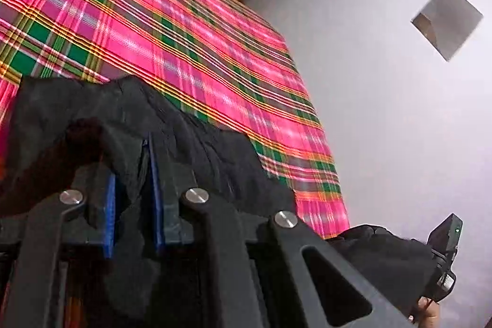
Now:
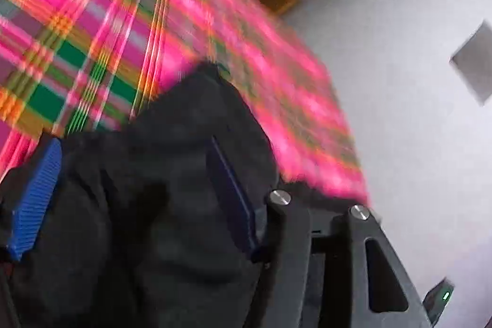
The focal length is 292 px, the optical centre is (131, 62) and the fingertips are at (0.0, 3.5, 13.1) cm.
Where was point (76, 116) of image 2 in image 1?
[45, 70]
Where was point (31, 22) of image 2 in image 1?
[10, 12]
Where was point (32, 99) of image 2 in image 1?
[14, 60]
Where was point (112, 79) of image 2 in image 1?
[69, 49]
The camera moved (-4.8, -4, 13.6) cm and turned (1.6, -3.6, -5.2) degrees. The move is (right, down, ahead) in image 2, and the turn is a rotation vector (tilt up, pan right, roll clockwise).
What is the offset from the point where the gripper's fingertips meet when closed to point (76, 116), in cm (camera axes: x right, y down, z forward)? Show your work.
In image 1: (45, 70)
Lens distortion: small
Corrected for the turn = (45, 70) rotated by (-1.6, 3.6, 5.2) degrees = (64, 71)
Parallax in y = 71 - 116 = -45 px
Pixels from centre = 71 - 62 = 9 px
Depth = (focal length * move down - pixels from centre * move ahead) / parallax = (292 * (-4) - 9 * 13.6) / (-45) = (-1168 - 122.4) / (-45) = -1290.4 / (-45) = 28.7 cm
Right of the camera = (x - centre x) * depth / focal length = (76 - 131) * 28.7 / 292 = -5.4 cm
Down from the camera = (y - centre y) * depth / focal length = (116 - 62) * 28.7 / 292 = 5.3 cm
Offset = (right, down, depth) - fingertips = (-5.4, 5.3, 28.7) - (0.0, 3.5, 13.1) = (-5.4, 1.8, 15.6) cm
If I closed now, would that point be between the fingertips? no
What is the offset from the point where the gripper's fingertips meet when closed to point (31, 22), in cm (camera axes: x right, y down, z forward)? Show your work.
In image 1: (10, 12)
Lens distortion: too large to triangulate
Estimated depth: about 31.9 cm
Right of the camera: about -11.5 cm
Down from the camera: about -4.6 cm
Offset = (right, down, depth) - fingertips = (-11.5, -4.6, 31.9) - (0.0, 3.5, 13.1) = (-11.5, -8.1, 18.8) cm
If I closed now, would that point be between the fingertips? no
